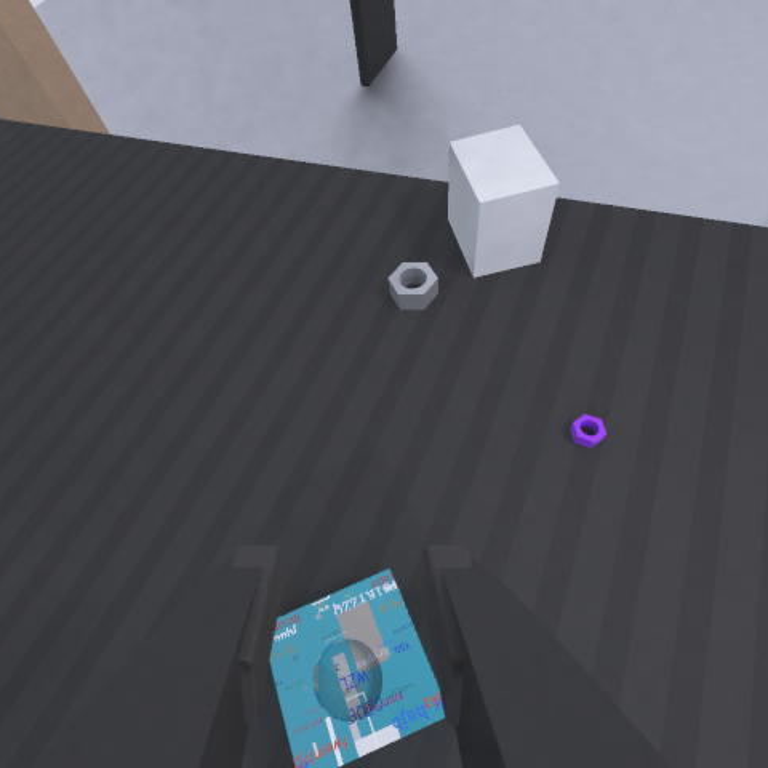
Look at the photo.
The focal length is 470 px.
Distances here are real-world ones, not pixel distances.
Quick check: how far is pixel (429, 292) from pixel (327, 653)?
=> 242 mm
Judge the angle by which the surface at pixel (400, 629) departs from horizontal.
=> 0°
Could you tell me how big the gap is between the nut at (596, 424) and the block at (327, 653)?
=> 134 mm
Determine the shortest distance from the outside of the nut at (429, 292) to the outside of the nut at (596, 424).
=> 132 mm
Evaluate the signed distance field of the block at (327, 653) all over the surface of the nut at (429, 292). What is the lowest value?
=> 193 mm
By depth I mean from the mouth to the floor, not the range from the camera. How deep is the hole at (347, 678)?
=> 9 mm
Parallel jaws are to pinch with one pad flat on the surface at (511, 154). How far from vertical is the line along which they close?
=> 0°
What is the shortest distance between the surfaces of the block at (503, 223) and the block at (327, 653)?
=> 229 mm
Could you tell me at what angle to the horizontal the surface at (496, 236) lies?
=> 90°
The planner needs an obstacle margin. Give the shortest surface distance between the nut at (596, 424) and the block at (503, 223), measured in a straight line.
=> 133 mm
